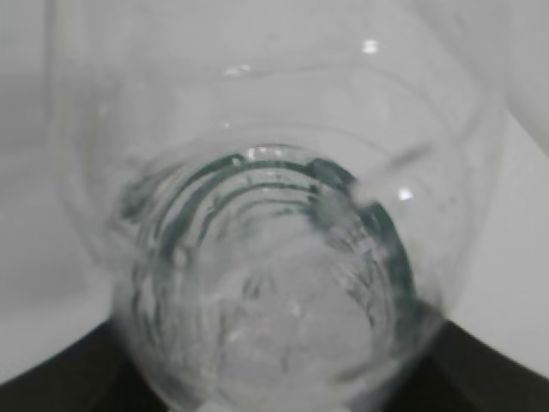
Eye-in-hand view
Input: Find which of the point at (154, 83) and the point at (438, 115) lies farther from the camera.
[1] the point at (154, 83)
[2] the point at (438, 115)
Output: 2
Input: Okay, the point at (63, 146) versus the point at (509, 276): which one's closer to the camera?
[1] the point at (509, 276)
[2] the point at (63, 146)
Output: 2
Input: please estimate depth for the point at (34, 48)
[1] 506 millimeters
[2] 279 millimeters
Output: 2
